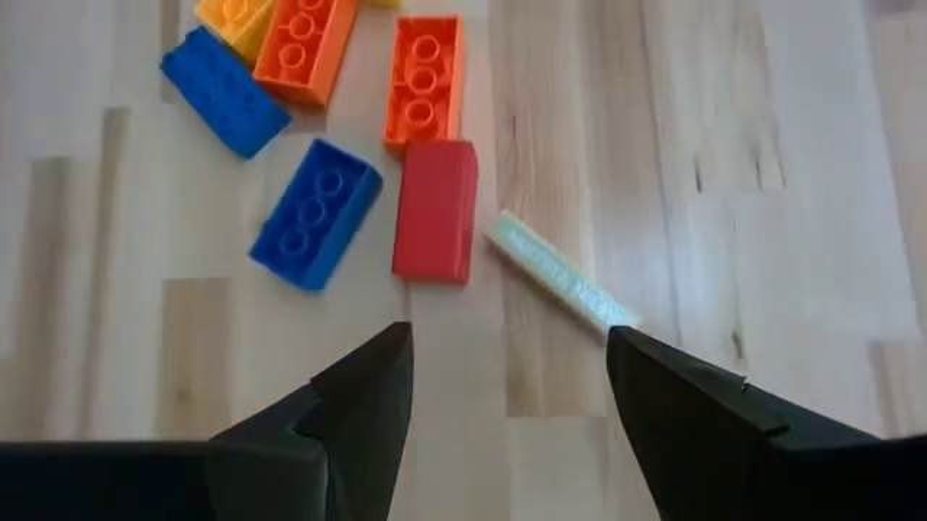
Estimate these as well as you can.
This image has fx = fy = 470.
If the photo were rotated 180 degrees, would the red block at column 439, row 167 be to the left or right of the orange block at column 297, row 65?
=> left
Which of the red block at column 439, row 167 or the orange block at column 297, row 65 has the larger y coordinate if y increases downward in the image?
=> the red block
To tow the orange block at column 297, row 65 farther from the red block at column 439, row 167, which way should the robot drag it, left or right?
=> left
